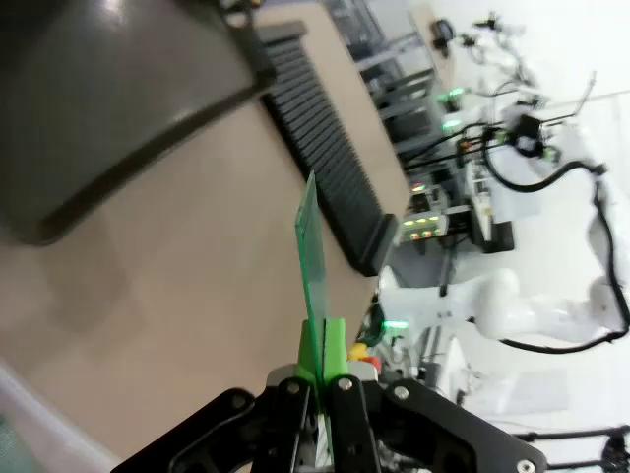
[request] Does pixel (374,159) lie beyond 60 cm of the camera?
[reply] Yep.
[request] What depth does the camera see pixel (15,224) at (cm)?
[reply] 22.9
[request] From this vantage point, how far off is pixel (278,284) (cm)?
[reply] 50.8
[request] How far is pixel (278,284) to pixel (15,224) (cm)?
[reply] 35.4
